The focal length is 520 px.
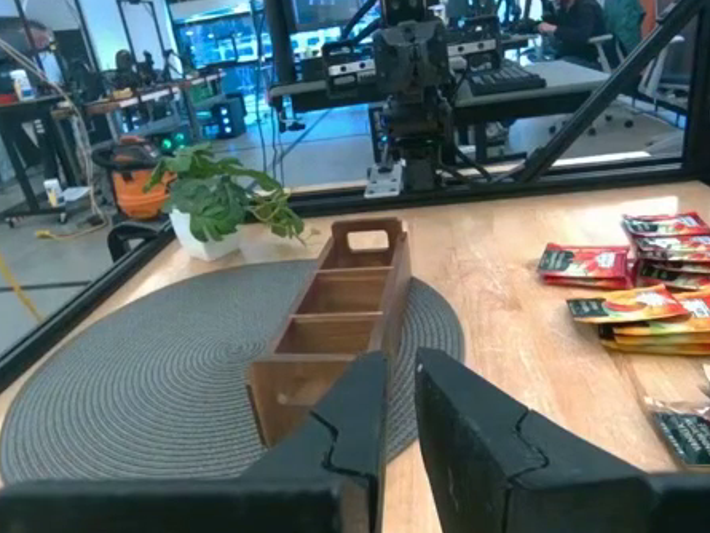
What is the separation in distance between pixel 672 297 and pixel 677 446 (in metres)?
0.140

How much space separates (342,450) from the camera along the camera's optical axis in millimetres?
64

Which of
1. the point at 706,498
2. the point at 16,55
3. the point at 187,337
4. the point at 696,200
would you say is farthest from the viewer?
the point at 16,55

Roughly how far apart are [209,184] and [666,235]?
1.611ft

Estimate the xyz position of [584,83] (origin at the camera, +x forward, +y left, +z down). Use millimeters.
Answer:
(1134, -501, -399)

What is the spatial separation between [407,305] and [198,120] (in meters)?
4.191

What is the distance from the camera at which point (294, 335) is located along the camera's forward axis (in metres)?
0.379

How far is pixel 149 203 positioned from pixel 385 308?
416.0cm

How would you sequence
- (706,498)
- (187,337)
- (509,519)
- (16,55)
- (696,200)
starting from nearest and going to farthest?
(706,498) → (509,519) → (187,337) → (696,200) → (16,55)

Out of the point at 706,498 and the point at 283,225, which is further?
the point at 283,225

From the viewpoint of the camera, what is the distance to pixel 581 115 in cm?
67.6

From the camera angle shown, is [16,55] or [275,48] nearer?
[275,48]

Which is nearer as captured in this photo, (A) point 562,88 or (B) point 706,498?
(B) point 706,498

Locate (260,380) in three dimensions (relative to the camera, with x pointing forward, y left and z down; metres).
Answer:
(0.306, 0.056, 0.068)

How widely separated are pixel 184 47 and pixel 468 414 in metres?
4.636

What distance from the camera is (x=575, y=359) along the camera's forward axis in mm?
375

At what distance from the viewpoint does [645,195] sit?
661 mm

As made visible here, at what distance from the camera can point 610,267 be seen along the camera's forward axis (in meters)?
0.465

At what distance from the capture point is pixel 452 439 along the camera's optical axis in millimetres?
79

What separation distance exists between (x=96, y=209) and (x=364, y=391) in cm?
478.3

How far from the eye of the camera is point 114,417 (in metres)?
0.384

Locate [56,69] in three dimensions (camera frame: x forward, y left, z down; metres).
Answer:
(4.106, 2.400, -1.584)

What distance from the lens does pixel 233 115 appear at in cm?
428.6
